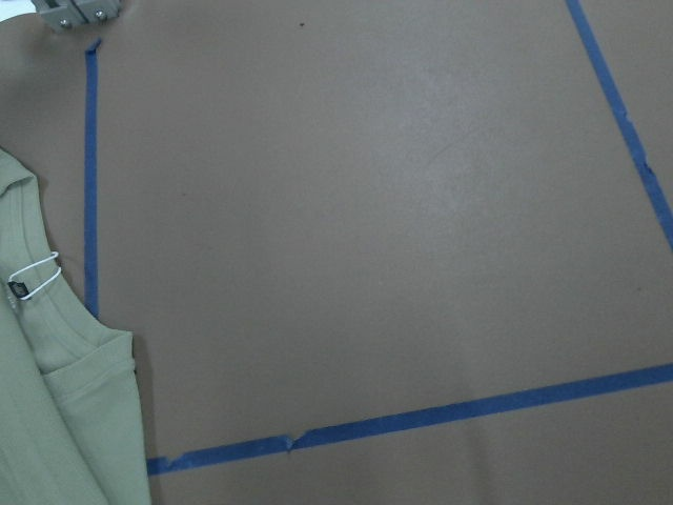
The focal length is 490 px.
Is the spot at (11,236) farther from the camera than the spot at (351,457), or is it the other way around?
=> I'd go with the spot at (11,236).
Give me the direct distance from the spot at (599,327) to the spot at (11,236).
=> Just about 42.0 cm.
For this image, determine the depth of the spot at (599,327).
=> About 30.3 cm from the camera.
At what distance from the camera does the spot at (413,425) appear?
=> Around 29.5 cm.
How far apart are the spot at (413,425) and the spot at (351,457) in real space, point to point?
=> Straight line: 4.2 cm.
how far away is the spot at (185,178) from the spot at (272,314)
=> That's roughly 13.0 cm.
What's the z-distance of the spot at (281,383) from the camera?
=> About 31.0 cm from the camera.
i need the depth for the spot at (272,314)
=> Close to 32.7 cm.
